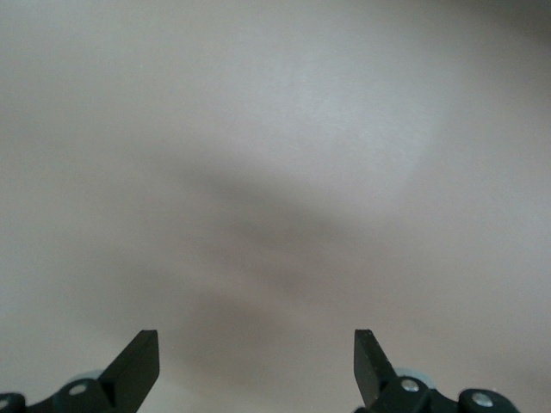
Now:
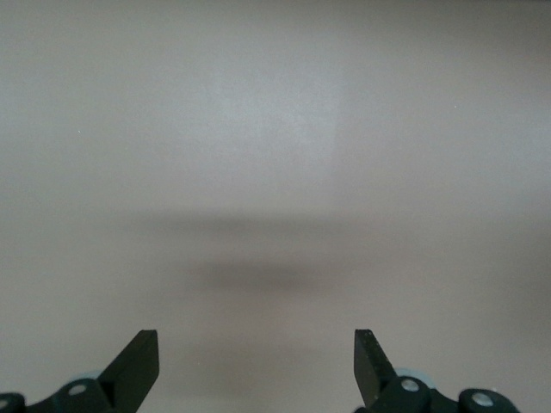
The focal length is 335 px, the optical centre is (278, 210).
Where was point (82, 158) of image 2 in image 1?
[130, 95]
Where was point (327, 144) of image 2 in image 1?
[396, 182]
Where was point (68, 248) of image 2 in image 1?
[82, 183]
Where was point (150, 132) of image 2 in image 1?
[212, 95]
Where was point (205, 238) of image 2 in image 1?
[227, 228]
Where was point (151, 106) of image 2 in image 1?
[225, 67]
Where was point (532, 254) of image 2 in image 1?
out of view
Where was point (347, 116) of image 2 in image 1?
[431, 160]
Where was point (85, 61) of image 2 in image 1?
out of view
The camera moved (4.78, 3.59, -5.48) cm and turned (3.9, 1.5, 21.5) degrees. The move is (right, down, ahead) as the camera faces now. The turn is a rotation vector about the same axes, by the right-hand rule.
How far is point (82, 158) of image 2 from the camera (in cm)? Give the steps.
In image 1: (130, 95)
Lens distortion: small
Corrected for the turn = (130, 95) rotated by (-3.9, -1.5, -21.5) degrees = (94, 181)
Disparity in y = 181 - 158 = 23 px
Pixels from centre = 181 - 210 = -29 px
Depth = (focal length * move down - pixels from centre * move ahead) / disparity = (335 * 3.59 - (-29) * (-5.48)) / 23 = (1202.65 - 158.92) / 23 = 1043.73 / 23 = 45.4 cm
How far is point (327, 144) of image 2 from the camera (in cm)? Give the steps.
In image 1: (396, 182)
Lens distortion: small
Corrected for the turn = (396, 182) rotated by (-3.9, -1.5, -21.5) degrees = (372, 165)
Disparity in x = 372 - 327 = 45 px
Pixels from centre = 372 - 278 = 94 px
Depth = (focal length * move right - pixels from centre * move ahead) / disparity = (335 * 4.78 - 94 * (-5.48)) / 45 = (1601.3 - (-515.12)) / 45 = 2116.42 / 45 = 47.0 cm
